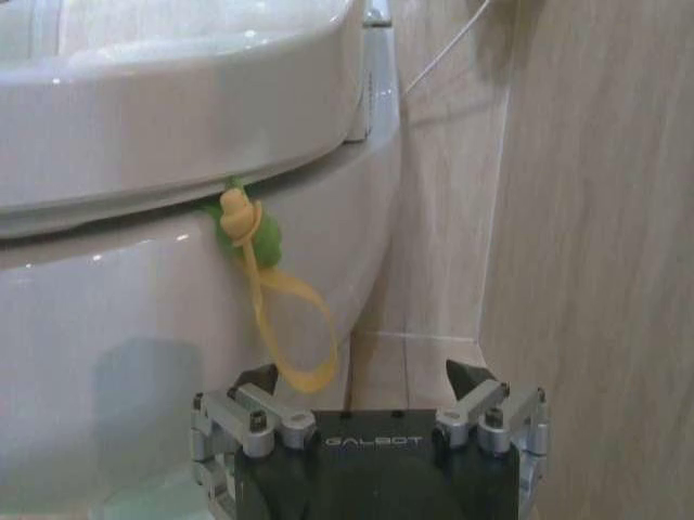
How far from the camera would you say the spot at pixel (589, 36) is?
446 mm
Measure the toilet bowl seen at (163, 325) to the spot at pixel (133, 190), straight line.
58 mm
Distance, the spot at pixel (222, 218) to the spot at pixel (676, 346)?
360 mm
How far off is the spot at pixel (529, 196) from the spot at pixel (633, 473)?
353 mm
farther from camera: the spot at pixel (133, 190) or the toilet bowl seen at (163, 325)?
The toilet bowl seen at (163, 325)
